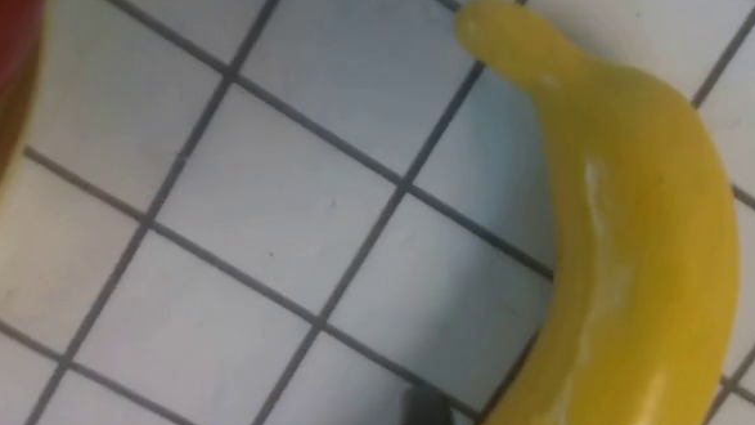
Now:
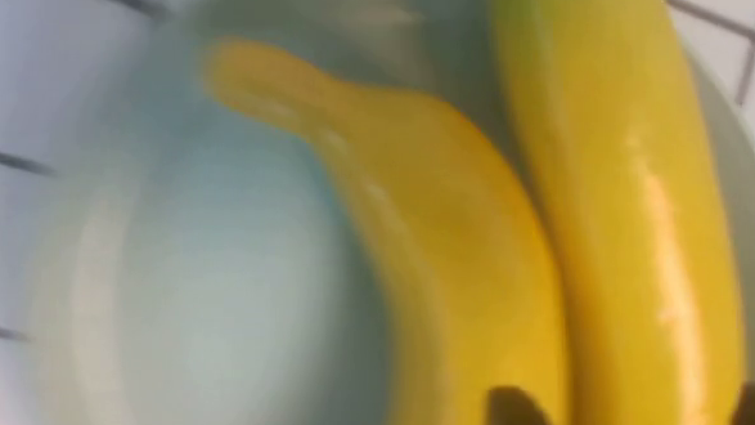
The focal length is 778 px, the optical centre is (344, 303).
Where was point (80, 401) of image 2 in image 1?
out of view
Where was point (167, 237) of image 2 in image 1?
out of view
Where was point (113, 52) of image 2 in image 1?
out of view
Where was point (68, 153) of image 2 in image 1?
out of view
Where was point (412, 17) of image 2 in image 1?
out of view
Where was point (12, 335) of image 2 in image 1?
out of view
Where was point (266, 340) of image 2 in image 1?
out of view
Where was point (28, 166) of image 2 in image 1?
out of view
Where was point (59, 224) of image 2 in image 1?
out of view
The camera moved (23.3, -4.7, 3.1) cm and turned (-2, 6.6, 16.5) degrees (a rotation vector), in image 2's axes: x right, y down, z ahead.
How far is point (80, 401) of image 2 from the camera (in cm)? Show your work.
Match in image 1: out of view, so can't triangulate
Depth ~ 21.0 cm
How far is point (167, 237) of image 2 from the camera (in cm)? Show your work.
Match in image 1: out of view, so can't triangulate
Depth ~ 20.4 cm
